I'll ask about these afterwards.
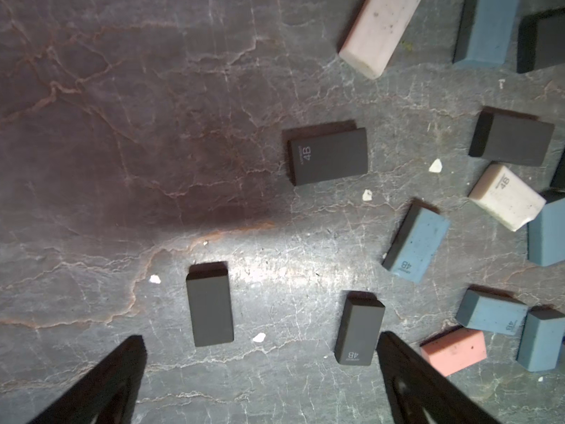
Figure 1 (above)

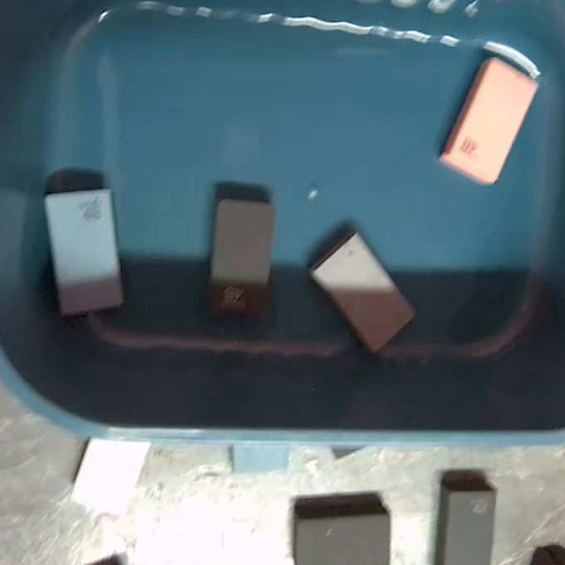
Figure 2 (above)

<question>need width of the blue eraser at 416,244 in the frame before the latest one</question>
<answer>2.7 cm</answer>
